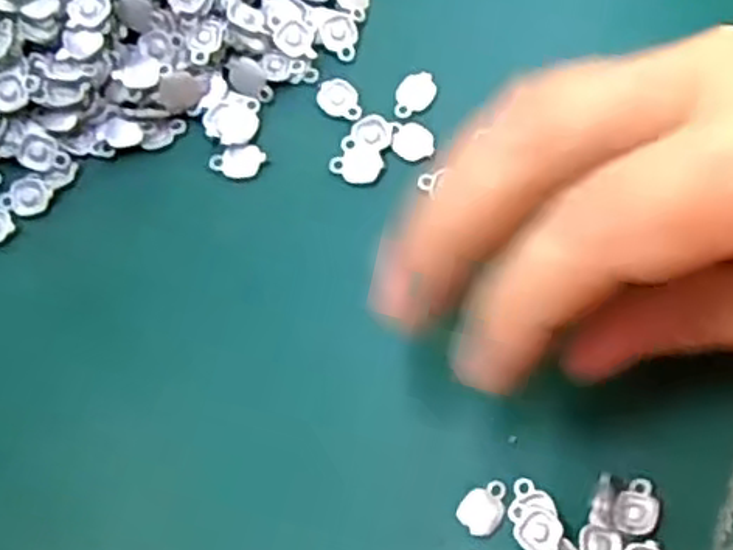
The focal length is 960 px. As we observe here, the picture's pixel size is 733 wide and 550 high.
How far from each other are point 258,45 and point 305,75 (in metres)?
0.014

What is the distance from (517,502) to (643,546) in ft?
0.098

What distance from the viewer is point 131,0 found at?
26.1cm

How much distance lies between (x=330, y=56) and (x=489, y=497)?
12.6 cm

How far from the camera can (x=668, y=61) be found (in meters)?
0.176

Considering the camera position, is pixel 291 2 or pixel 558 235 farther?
pixel 291 2

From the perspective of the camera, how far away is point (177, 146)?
263 millimetres

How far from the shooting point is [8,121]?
262mm

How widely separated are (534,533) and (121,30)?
0.557 ft

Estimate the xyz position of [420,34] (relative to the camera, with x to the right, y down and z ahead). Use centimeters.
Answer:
(1.5, -6.6, 26.5)

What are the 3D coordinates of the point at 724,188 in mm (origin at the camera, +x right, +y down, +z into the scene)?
(62, -15, 163)

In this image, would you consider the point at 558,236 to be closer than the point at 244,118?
Yes

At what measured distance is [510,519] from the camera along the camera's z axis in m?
0.215

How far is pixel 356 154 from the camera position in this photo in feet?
0.834

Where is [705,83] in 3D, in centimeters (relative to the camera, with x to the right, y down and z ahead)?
(6.2, -3.5, 17.2)

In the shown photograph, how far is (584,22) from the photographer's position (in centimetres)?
26.4

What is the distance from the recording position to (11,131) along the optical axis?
263mm

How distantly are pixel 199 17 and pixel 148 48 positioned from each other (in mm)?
16

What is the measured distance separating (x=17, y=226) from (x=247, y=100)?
0.068m

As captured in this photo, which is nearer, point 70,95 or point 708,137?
point 708,137

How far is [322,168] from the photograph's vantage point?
25.5cm
